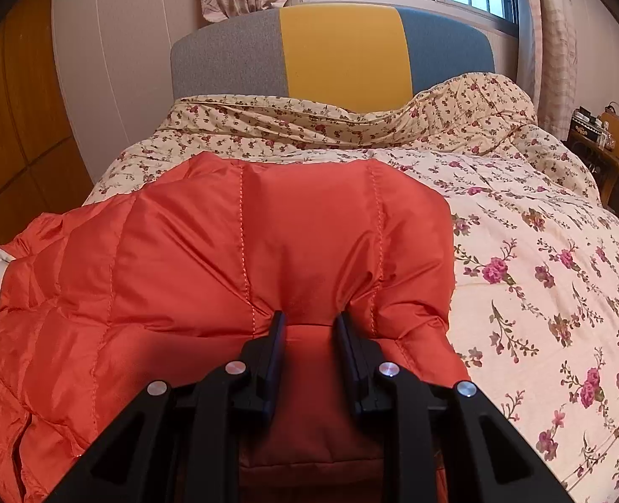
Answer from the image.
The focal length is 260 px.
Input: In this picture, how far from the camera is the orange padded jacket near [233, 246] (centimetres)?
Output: ~11.6 cm.
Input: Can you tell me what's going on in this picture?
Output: Two black gripper fingers are pressed against a reddish-orange padded garment on a bed with floral bedding and a multicoloured headboard.
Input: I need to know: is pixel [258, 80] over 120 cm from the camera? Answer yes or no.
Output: No.
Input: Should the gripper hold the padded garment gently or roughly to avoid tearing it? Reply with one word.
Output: Gently
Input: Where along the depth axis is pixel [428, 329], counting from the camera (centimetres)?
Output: ~10.0 cm.
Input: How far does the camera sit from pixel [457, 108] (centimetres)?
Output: ~64.5 cm.
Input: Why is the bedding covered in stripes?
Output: It's floral, not striped.
